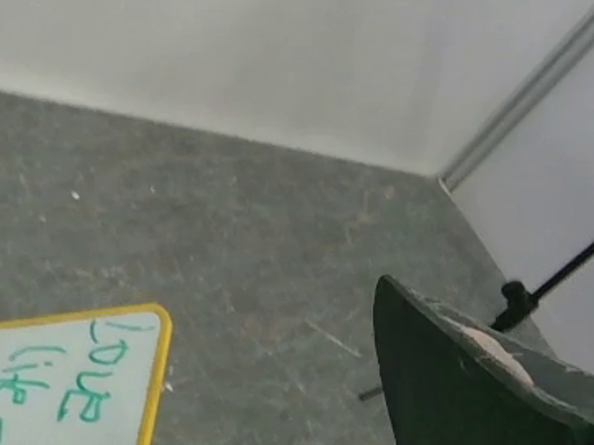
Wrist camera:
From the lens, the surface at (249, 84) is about 91.0 cm away.
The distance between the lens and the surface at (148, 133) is 83.9 cm.
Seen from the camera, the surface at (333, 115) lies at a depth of 100.9 cm.
